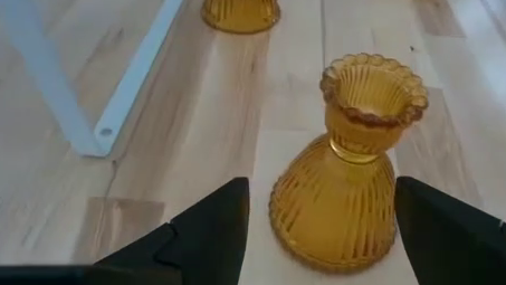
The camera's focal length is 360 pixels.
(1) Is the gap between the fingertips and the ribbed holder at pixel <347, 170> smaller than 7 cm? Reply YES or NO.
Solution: YES.
